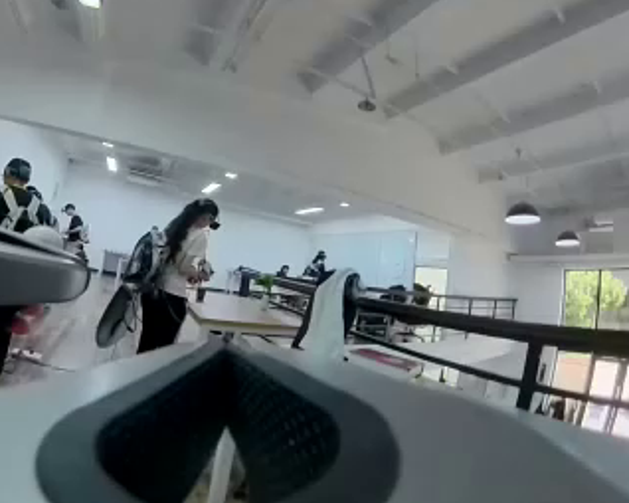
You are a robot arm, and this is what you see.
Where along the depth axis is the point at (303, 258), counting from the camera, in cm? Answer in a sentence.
The z-distance from the camera to the point at (303, 258) is 647 centimetres.
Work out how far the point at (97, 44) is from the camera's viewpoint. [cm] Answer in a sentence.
In this image, the depth of the point at (97, 44) is roughly 241 centimetres.
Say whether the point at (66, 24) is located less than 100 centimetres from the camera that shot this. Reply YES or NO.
NO
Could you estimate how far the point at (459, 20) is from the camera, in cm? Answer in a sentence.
The depth of the point at (459, 20) is 257 centimetres.
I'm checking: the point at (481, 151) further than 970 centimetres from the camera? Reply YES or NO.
NO
